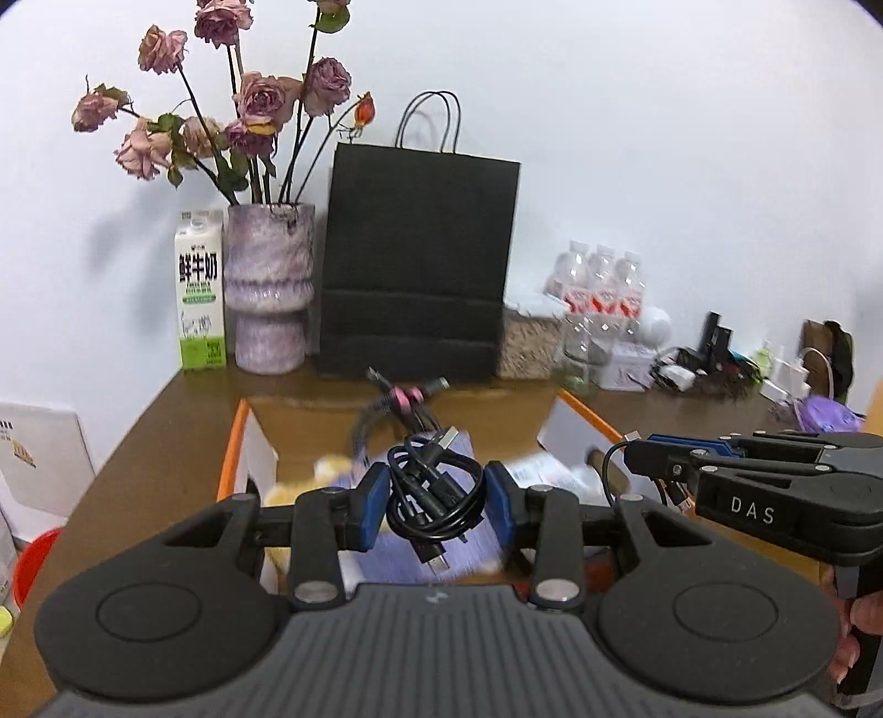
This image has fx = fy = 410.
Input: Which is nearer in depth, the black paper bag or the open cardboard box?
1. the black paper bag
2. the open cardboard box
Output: 2
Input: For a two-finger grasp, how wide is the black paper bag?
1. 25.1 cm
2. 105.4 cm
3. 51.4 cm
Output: 1
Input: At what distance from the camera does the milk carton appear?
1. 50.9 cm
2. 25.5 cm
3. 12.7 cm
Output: 1
